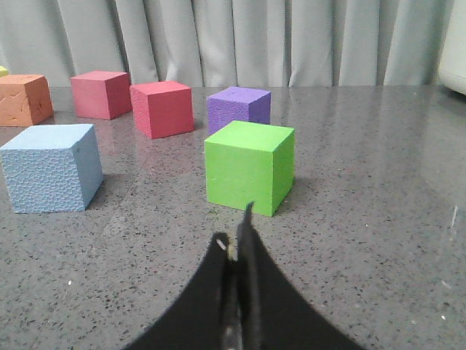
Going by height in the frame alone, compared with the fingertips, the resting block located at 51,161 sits higher.
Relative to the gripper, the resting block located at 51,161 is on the left.
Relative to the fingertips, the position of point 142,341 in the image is lower.
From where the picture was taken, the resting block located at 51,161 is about 31.3 centimeters away.
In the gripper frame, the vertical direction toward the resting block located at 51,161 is down.
